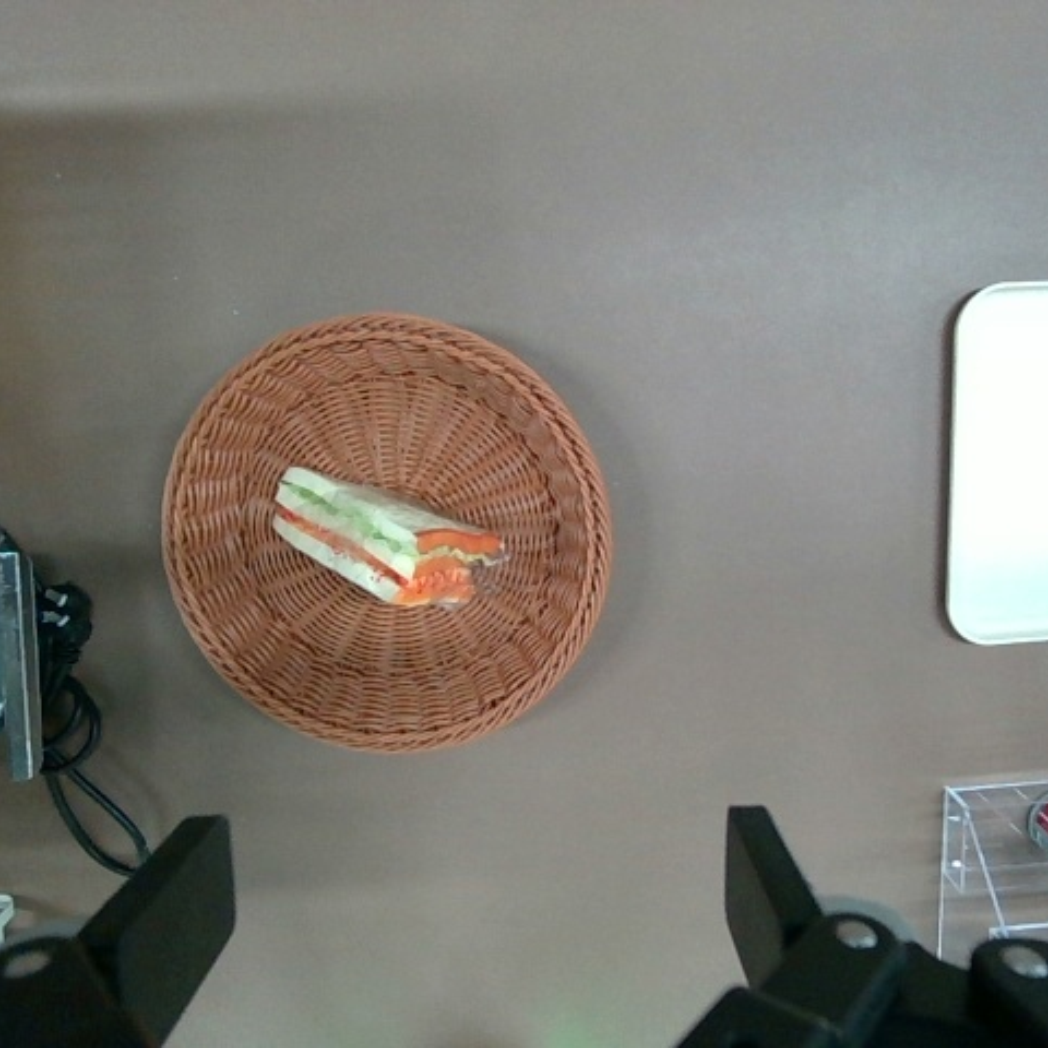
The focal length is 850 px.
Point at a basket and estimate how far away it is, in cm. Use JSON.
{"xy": [396, 402], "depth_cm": 58.4}
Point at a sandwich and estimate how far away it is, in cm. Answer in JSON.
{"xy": [409, 555], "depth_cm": 49.6}
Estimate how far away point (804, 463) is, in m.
0.618
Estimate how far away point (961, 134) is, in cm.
58.3
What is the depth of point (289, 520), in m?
0.580
